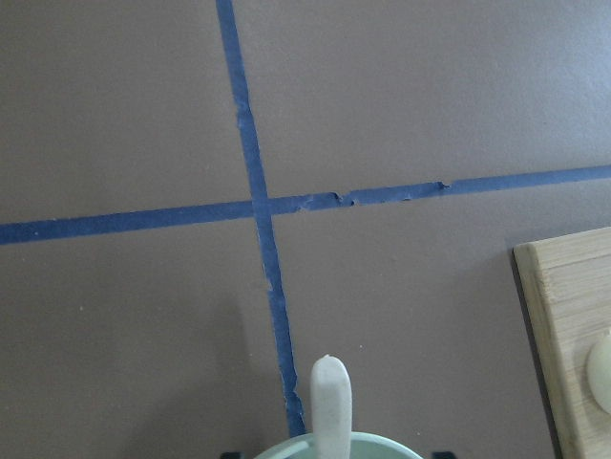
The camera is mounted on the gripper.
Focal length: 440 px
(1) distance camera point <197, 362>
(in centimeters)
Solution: Roughly 23 cm.
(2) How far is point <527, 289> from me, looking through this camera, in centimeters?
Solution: Roughly 30 cm.
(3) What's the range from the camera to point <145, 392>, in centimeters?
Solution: Roughly 22 cm.
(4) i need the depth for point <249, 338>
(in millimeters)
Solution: Roughly 240 mm.
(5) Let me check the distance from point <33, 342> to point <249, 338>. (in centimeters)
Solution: Roughly 10 cm.
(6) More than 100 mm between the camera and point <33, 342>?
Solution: Yes.
